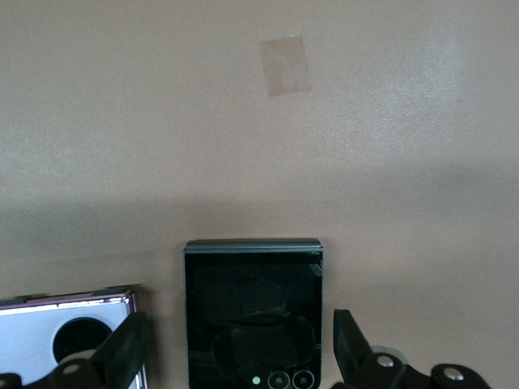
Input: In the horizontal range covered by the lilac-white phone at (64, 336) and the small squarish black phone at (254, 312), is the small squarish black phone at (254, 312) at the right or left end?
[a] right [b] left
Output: [a] right
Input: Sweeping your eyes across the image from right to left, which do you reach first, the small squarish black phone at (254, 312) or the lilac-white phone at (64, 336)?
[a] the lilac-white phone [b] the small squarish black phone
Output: [b] the small squarish black phone
